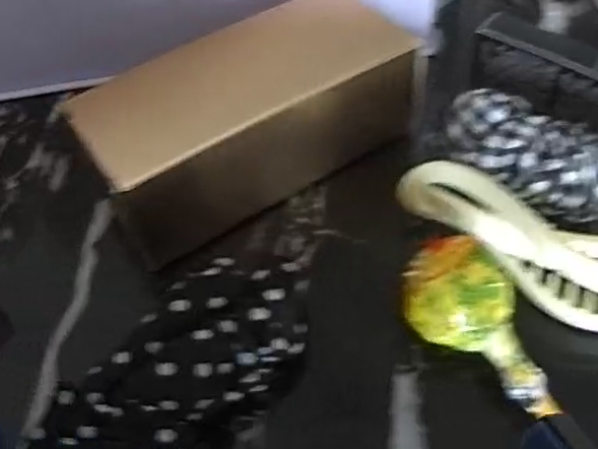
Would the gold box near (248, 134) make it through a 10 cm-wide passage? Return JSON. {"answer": true}
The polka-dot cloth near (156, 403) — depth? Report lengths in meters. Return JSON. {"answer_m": 0.144}
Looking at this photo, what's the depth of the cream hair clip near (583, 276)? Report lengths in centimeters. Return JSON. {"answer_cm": 14.0}
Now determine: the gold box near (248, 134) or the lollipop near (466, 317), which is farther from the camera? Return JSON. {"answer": "gold box"}
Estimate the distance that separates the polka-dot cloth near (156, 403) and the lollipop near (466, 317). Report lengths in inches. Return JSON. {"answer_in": 3.0}
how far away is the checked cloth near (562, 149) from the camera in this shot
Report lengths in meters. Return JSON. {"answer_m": 0.157}
